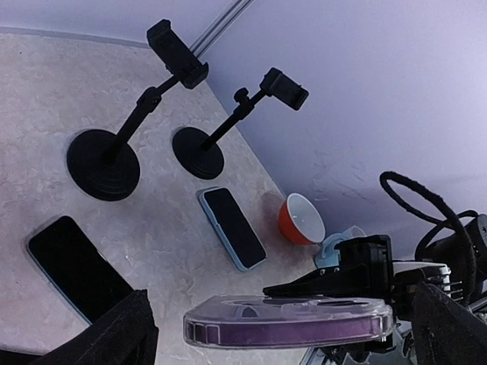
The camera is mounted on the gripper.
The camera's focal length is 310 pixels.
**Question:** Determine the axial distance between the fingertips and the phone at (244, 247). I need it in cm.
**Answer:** 31.8 centimetres

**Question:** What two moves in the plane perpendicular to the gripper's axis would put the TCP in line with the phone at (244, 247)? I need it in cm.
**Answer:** 5.7 centimetres to the left, 26.9 centimetres down

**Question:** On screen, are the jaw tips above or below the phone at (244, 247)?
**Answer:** below

